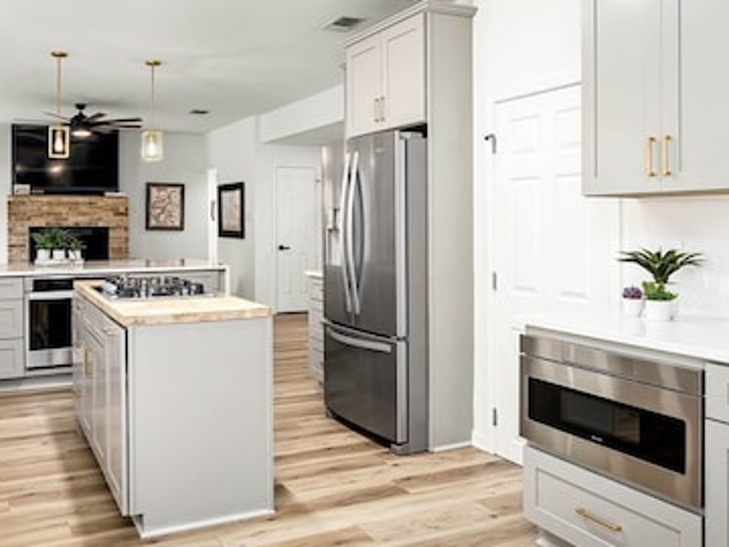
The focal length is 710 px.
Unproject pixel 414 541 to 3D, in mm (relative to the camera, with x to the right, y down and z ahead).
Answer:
(187, 1047, 2909)

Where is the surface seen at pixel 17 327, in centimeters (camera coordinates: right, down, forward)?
(-260, 40, 518)

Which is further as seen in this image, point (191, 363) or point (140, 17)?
point (140, 17)

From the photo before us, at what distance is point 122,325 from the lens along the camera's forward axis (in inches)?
113

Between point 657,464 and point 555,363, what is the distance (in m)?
0.47

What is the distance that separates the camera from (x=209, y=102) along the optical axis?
816 centimetres

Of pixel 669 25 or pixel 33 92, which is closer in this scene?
pixel 669 25

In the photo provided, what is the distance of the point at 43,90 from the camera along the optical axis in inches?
280

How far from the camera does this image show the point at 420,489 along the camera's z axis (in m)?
3.47

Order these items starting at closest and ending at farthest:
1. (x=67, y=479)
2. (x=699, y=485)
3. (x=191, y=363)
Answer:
(x=699, y=485), (x=191, y=363), (x=67, y=479)

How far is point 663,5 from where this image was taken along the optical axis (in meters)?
2.57

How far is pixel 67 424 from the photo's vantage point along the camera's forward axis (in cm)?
446

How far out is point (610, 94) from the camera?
9.12 feet

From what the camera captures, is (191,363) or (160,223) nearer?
(191,363)

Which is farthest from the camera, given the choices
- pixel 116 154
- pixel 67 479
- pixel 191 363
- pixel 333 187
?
pixel 116 154

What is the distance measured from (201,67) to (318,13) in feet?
6.73

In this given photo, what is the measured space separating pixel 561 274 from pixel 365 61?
181 cm

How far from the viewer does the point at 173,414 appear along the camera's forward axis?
2909 millimetres

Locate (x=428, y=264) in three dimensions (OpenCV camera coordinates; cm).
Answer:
(35, -6, 398)

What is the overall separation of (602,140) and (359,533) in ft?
6.05

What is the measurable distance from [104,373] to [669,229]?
2.53 metres

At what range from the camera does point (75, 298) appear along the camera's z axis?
4.21 m

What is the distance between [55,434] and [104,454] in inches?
46.0
